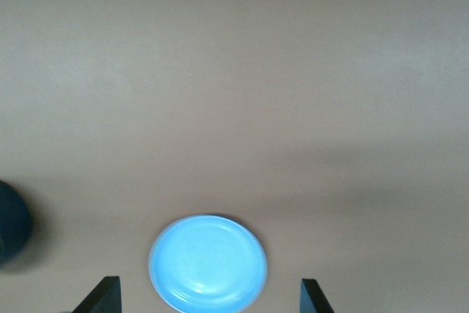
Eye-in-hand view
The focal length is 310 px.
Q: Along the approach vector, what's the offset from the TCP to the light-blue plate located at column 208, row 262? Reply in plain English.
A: The light-blue plate: 36.7 centimetres.
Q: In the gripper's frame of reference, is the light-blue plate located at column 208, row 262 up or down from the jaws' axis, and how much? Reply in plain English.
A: You'd move 14.3 centimetres down.
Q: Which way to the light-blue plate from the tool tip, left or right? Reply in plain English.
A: Left, as far as I can tell.
